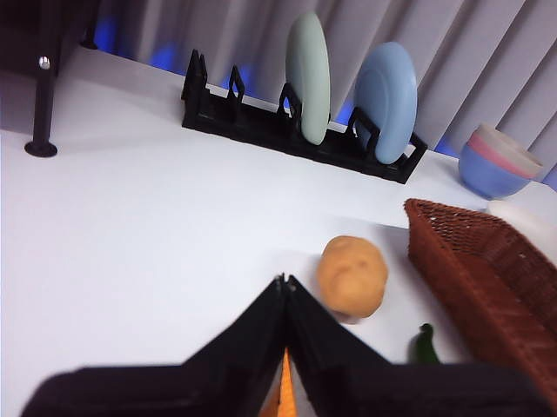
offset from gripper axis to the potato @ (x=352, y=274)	2.2 inches to the right, 3.8 inches down
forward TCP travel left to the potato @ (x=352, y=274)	6.9 inches
